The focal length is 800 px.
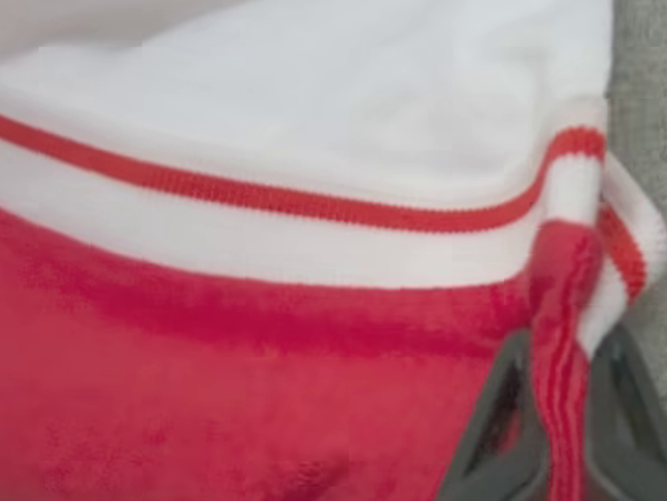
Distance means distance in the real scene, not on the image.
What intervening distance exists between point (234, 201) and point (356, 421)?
0.039m

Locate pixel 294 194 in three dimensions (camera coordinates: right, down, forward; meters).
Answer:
(-0.005, -0.008, 0.120)

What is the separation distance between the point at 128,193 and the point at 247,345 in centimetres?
3.2

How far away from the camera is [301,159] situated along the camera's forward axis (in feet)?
0.405

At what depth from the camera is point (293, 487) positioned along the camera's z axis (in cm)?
10.0

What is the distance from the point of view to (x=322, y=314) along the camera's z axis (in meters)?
0.111

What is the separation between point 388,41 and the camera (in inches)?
5.40

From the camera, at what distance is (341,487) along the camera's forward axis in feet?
0.326

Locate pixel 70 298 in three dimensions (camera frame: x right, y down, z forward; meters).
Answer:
(-0.036, 0.007, 0.128)

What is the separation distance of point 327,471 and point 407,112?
0.055 metres

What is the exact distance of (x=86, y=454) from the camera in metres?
0.110

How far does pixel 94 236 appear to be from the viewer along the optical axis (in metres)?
0.129

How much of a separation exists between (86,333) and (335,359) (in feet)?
0.117

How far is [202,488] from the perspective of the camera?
0.104 meters

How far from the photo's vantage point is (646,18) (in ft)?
0.444

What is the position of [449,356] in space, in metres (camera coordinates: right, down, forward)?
(0.015, 0.014, 0.102)
